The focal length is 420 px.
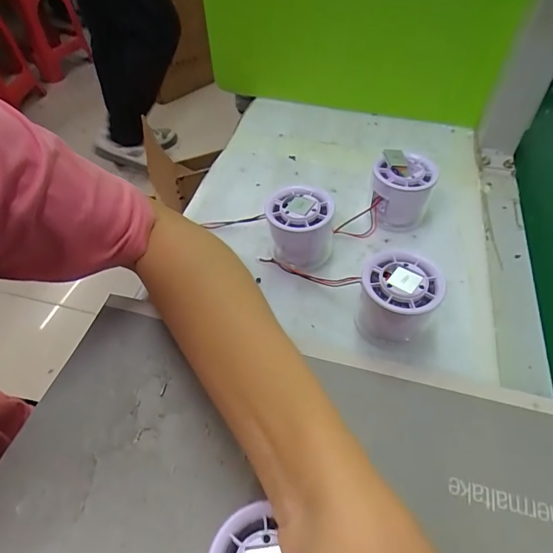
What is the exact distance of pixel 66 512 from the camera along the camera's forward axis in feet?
0.813

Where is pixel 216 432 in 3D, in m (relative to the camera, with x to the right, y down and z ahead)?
(-0.041, 0.105, 0.280)

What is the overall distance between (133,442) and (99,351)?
0.272 ft

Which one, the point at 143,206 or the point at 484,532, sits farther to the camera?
the point at 143,206

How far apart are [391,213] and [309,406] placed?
0.881ft

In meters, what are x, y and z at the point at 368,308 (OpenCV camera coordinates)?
(0.074, 0.025, 0.333)

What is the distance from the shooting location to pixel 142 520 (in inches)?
9.52

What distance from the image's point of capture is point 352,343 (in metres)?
0.326

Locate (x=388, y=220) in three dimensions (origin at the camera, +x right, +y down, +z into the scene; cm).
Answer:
(11.0, -5.5, 40.7)

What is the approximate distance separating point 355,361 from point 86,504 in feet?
0.652

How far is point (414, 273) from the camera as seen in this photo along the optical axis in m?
0.300

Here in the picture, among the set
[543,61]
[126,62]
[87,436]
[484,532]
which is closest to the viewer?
[484,532]

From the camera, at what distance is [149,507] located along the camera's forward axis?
245 mm

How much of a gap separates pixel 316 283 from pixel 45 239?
206 mm

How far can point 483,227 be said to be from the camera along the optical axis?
41.5cm

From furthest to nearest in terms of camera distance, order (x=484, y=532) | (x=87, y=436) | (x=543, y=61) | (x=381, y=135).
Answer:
(x=381, y=135)
(x=543, y=61)
(x=87, y=436)
(x=484, y=532)

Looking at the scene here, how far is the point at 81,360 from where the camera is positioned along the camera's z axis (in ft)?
1.034

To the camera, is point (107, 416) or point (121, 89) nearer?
point (107, 416)

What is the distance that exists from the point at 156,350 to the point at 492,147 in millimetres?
436

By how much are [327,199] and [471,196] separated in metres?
0.191

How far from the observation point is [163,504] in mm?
246

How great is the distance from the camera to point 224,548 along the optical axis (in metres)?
0.195

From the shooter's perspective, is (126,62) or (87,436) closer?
(87,436)
